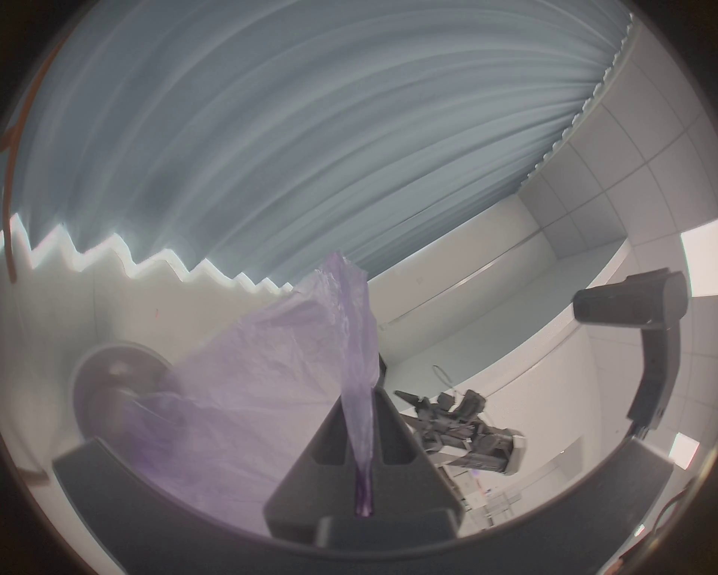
Q1. Seen from the camera, which is farther off, pixel (208, 149) or pixel (419, 346)?
A1. Pixel (419, 346)

Q2. Between pixel (419, 346) and pixel (208, 149), what's the distance? In metres, please.
A2. 2.40 m

Q3. Which is the more faraway one, pixel (201, 166) or pixel (460, 306)?
A3. Pixel (460, 306)

Q4. Between pixel (460, 306) and pixel (493, 213), how far is it? In metres, please.
A4. 1.26 m

Q5. Which is closer to the camera if you compare pixel (464, 269) and pixel (473, 419)?
A5. Pixel (473, 419)

Q6. Depth to pixel (493, 213), please. In metres, please.
A6. 2.05 m

